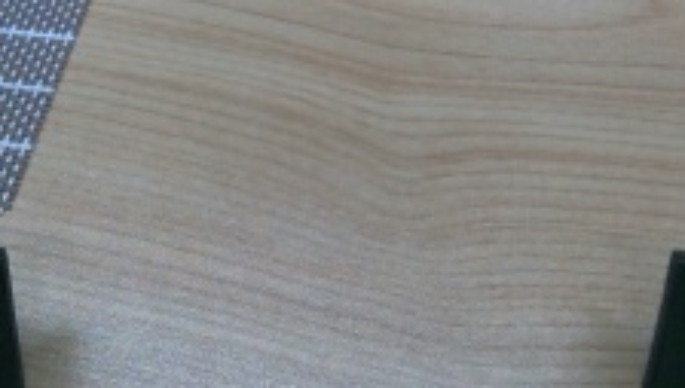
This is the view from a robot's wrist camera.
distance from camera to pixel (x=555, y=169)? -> About 0.119 meters.
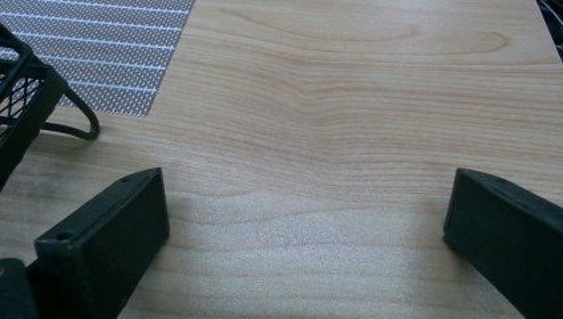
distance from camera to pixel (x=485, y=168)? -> About 0.107 meters.
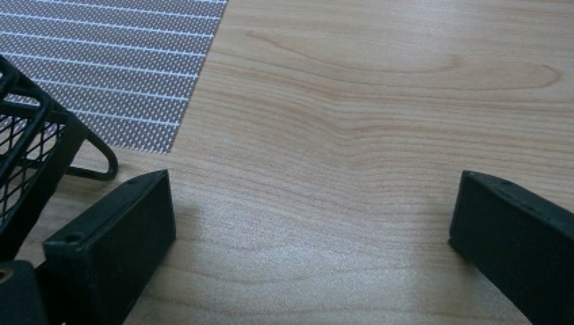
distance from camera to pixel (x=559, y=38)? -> About 0.137 meters.
